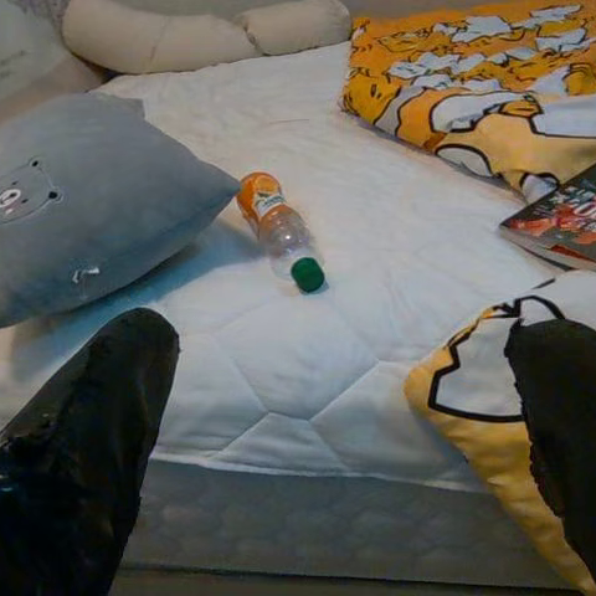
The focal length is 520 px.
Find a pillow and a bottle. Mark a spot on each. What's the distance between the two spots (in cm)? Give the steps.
Pillow: at (87, 198), depth: about 48.1 cm
Bottle: at (279, 229), depth: about 52.8 cm
Offset across the image: about 17.8 cm
Depth offset = 52.8 - 48.1 = 4.7 cm
Total distance = sqrt(offset across the image^2 + depth offset^2) = sqrt(17.8^2 + 4.7^2) = 18.4 cm
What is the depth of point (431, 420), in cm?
40.1
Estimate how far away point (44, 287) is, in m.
0.465
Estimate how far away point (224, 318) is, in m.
0.495
